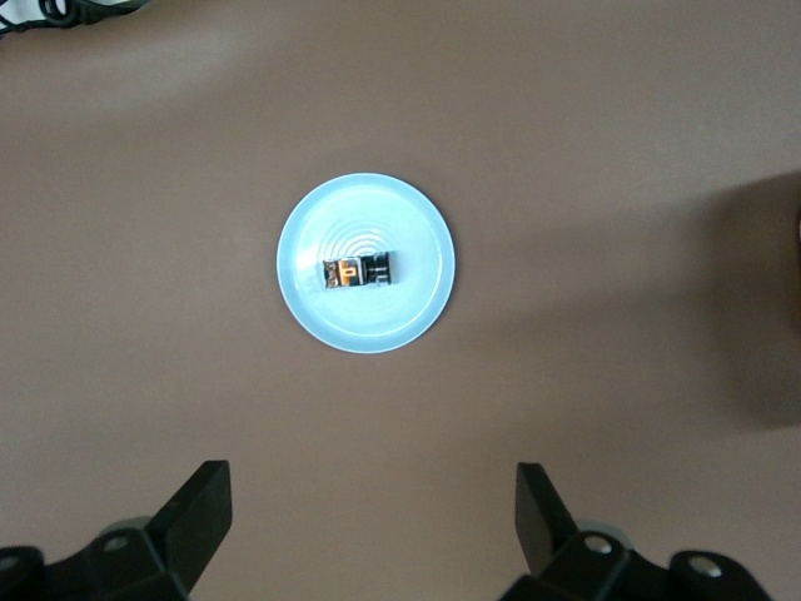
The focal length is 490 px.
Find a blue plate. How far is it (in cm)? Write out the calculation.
Pixel: (359, 213)
Edge pixels: (366, 174), (366, 352)
Size in the image = 352 - 174 = 178 px
True size: about 18.5 cm
Distance = focal length * true size / size in the image = 490 * 18.5 / 178 = 50.9 cm
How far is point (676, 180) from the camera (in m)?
0.484
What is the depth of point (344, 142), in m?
0.506
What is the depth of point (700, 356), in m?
0.503
